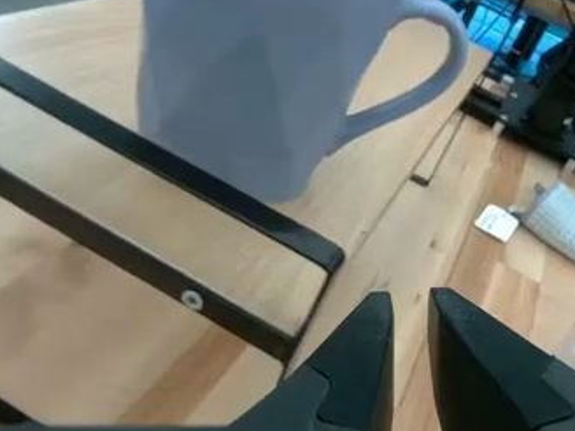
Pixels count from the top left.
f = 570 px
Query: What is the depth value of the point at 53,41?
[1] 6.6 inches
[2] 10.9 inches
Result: 2
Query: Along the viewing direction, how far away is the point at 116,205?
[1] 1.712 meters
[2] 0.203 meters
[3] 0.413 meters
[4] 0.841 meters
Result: 2
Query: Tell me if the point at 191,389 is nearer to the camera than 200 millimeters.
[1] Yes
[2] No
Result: 2
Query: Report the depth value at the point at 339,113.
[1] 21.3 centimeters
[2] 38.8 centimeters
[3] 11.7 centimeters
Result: 1
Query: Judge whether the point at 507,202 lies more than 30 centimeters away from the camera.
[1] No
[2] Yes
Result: 2
